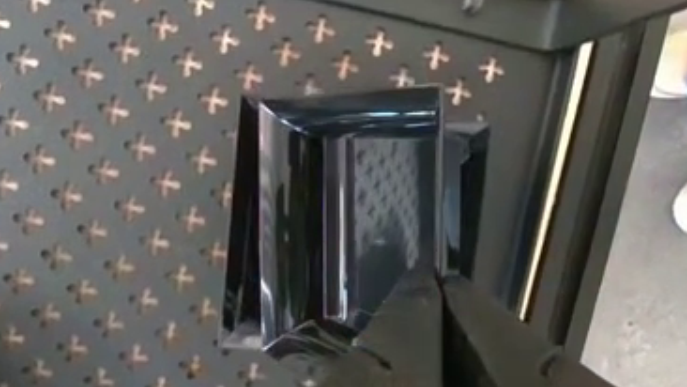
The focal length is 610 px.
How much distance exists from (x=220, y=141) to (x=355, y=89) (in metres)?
0.039

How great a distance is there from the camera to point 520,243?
172mm

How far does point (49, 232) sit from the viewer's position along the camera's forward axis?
0.546 ft

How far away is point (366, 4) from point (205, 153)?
0.059 meters

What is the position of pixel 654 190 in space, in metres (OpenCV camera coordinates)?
(0.538, -0.005, 1.010)

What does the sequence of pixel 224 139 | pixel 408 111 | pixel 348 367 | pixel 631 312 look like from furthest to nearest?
pixel 631 312
pixel 224 139
pixel 408 111
pixel 348 367

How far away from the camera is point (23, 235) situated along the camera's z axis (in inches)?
6.55

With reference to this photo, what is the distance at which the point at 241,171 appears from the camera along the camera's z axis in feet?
0.500

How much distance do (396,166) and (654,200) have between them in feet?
3.365

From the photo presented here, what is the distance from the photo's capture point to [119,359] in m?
0.171

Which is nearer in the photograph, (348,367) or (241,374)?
(348,367)

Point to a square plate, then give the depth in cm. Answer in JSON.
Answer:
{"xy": [338, 216], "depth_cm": 14.0}

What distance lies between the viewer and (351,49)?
6.49 inches

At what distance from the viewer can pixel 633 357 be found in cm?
104.4

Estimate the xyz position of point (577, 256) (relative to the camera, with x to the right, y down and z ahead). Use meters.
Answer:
(0.069, 0.019, 0.174)

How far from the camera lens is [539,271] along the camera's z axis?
0.173 m

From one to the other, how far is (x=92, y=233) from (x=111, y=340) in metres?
0.030

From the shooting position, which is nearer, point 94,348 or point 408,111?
point 408,111
